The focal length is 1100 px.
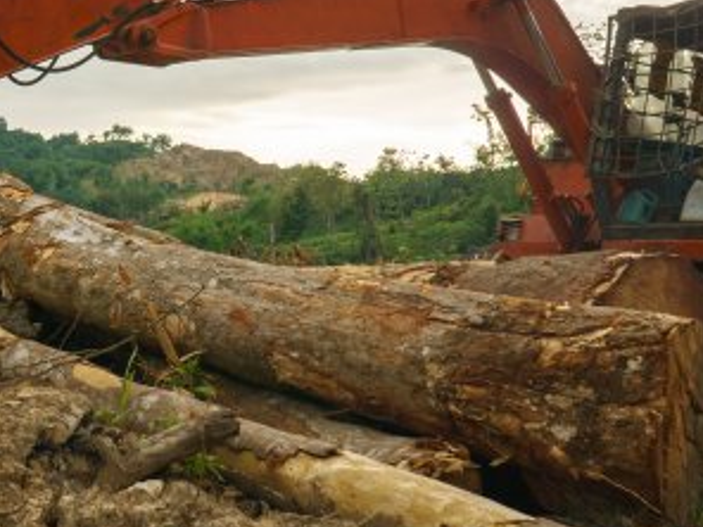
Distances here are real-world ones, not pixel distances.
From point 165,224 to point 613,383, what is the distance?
20.2 metres

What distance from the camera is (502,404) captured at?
433cm

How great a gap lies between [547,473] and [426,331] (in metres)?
0.69

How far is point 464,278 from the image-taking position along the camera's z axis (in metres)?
5.92

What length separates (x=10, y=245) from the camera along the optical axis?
560 cm

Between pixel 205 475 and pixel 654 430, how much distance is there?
1555 millimetres

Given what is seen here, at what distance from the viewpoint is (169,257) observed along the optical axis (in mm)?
5347

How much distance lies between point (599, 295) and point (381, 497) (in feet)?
6.03

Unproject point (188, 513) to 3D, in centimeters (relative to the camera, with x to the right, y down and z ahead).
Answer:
(-53, 82, 360)

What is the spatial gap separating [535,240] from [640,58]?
1937mm

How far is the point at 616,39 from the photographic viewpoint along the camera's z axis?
27.3ft

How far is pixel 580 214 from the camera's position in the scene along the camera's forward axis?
9.18 metres

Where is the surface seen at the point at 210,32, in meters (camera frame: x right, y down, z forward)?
(-0.82, -1.35, 6.37)

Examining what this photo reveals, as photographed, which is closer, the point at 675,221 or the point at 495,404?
the point at 495,404

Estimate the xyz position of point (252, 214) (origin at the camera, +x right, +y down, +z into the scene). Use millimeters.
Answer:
(-2818, -1388, 31513)

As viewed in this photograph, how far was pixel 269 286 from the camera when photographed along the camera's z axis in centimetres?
503

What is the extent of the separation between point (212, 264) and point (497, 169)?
80.2ft

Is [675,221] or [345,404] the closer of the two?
[345,404]

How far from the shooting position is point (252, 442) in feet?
13.4

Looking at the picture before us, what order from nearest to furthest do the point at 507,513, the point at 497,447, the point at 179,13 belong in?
1. the point at 507,513
2. the point at 497,447
3. the point at 179,13

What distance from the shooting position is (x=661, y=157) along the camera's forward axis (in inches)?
326

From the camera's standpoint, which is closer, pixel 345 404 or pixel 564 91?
pixel 345 404

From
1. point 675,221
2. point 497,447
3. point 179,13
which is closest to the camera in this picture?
point 497,447
